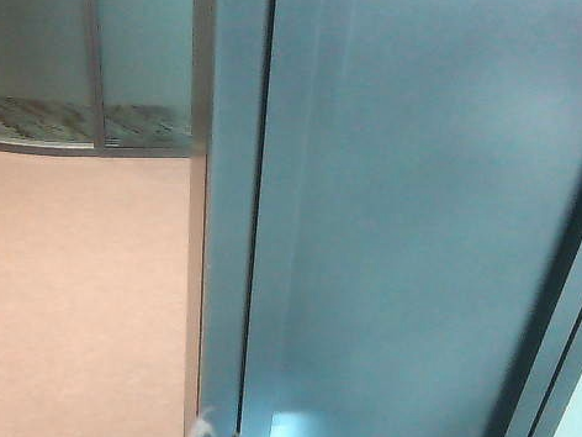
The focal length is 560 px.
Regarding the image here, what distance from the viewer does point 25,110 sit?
2433 millimetres

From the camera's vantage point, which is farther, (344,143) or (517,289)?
(517,289)

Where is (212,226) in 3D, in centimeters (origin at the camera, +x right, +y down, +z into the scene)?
(-4.4, 0.5, 31.4)

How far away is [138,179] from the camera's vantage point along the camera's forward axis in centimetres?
235.6

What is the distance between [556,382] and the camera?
1.527ft

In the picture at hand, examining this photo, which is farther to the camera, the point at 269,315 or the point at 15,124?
the point at 15,124

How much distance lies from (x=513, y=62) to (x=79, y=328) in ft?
4.620

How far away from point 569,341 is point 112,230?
174.4 cm

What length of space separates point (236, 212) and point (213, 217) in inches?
0.50

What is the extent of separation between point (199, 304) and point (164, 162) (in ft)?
7.475

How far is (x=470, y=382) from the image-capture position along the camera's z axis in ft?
1.463

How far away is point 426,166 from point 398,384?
17.7cm

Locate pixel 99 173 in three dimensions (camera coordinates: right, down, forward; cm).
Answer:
(-81.6, -19.1, 236.5)

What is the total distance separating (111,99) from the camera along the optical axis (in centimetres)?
248.9

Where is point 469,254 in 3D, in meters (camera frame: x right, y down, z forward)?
(0.120, 0.025, 0.383)

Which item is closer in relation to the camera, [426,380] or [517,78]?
[517,78]

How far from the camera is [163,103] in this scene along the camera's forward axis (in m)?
2.564

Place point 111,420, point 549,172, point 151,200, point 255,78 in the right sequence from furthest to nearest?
point 151,200, point 111,420, point 549,172, point 255,78

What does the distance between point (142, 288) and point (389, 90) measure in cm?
148.5

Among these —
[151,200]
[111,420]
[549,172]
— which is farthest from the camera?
[151,200]

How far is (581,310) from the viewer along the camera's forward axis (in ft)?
1.420

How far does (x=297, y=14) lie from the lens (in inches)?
10.83

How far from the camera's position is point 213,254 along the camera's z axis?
322 mm
